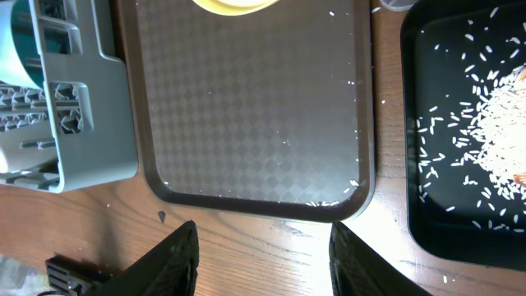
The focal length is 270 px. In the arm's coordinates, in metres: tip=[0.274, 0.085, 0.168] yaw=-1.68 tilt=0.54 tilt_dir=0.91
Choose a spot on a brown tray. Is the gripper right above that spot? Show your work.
Brown tray: pixel (251, 82)
Where the gripper would land: (347, 159)
Error right in the picture ≈ -0.103 m
Error up in the picture ≈ 0.073 m
Picture right, in the arm's axes = (cos(yaw), sin(yaw)) = (cos(-1.68), sin(-1.68)) = (-0.109, -0.994)
Picture up, in the arm's axes = (-sin(yaw), cos(yaw)) = (0.994, -0.109)
Move = error right × picture right + error up × picture up = -0.103 × (-0.109, -0.994) + 0.073 × (0.994, -0.109) = (0.084, 0.094) m
New position = tip + move = (0.274, 0.085) + (0.084, 0.094) = (0.358, 0.179) m
Length of the move = √(0.084² + 0.094²) = 0.126 m
Lined up (within 0.02 m)? 0.126 ≥ 0.02, so no
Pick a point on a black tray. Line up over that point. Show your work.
Black tray: pixel (446, 233)
Where the gripper would land: (347, 159)
Error right in the picture ≈ 0.083 m
Error up in the picture ≈ -0.053 m
Picture right, in the arm's axes = (cos(yaw), sin(yaw)) = (cos(-1.68), sin(-1.68)) = (-0.109, -0.994)
Picture up, in the arm's axes = (-sin(yaw), cos(yaw)) = (0.994, -0.109)
Move = error right × picture right + error up × picture up = 0.083 × (-0.109, -0.994) + (-0.053) × (0.994, -0.109) = (-0.062, -0.077) m
New position = tip + move = (0.274, 0.085) + (-0.062, -0.077) = (0.212, 0.008) m
Length of the move = √((-0.062)² + (-0.077)²) = 0.099 m
Already lined up (within 0.02 m)? 0.099 ≥ 0.02, so no
